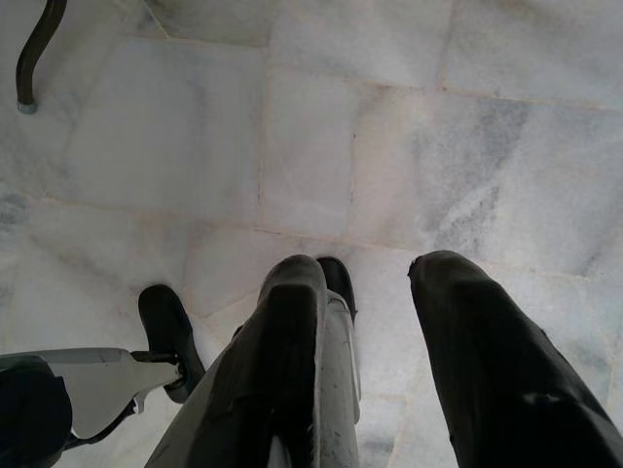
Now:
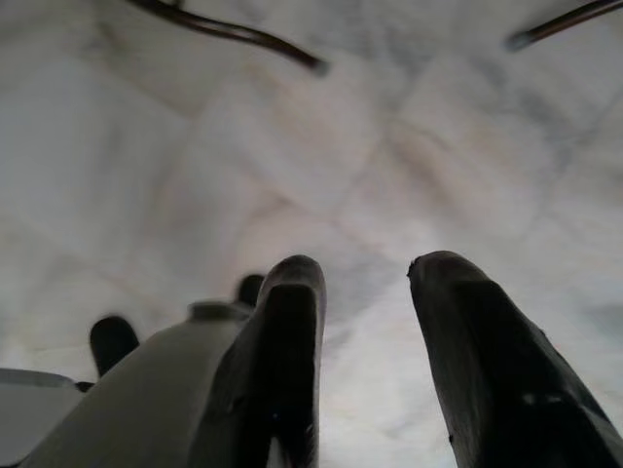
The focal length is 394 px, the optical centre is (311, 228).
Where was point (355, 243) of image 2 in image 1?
[470, 99]
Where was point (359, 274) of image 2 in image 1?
[486, 128]
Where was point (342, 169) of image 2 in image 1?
[429, 32]
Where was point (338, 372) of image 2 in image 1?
[501, 233]
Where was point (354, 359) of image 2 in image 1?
[513, 213]
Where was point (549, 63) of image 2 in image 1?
out of view
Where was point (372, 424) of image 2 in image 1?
[555, 271]
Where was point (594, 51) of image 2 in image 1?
out of view
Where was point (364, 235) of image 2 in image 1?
[476, 88]
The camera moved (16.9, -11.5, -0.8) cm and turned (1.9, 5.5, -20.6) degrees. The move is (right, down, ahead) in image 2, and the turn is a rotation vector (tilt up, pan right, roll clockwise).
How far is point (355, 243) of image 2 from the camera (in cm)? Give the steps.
Match in image 1: (470, 99)
Lens distortion: small
With the camera's turn undone = (470, 99) rotated by (-1.9, -5.5, 20.6) degrees = (458, 172)
Disparity in x = 458 - 355 = 103 px
Pixels from centre = 458 - 311 = 147 px
Depth = (focal length * move right - pixels from centre * move ahead) / disparity = (394 * 16.9 - 147 * (-0.8)) / 103 = (6658.6 - (-117.6)) / 103 = 6776.2 / 103 = 65.8 cm
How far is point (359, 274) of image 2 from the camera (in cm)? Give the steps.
Match in image 1: (486, 128)
Lens distortion: small
With the camera's turn undone = (486, 128) rotated by (-1.9, -5.5, 20.6) degrees = (463, 203)
Disparity in x = 463 - 359 = 104 px
Pixels from centre = 463 - 311 = 152 px
Depth = (focal length * move right - pixels from centre * move ahead) / disparity = (394 * 16.9 - 152 * (-0.8)) / 104 = (6658.6 - (-121.6)) / 104 = 6780.2 / 104 = 65.2 cm
